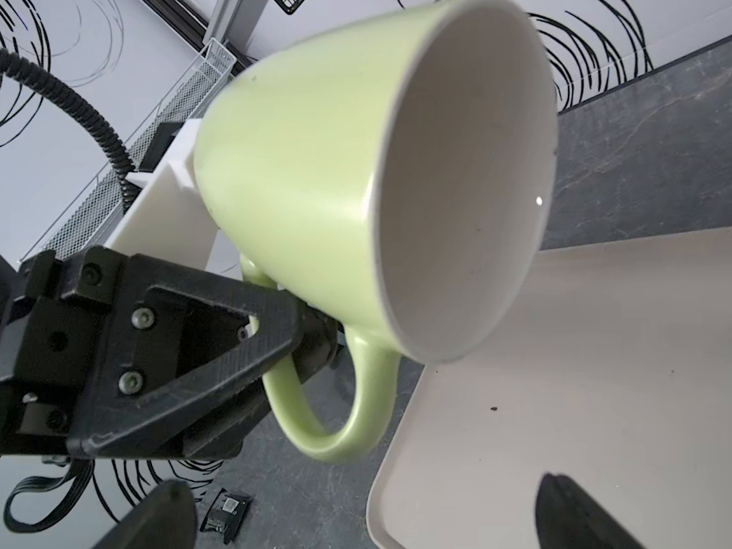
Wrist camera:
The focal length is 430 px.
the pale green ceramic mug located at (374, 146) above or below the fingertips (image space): Above.
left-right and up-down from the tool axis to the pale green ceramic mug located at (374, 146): Right by 0.1 centimeters, then up by 7.0 centimeters.
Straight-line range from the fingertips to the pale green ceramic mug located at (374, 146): 7.1 centimeters.
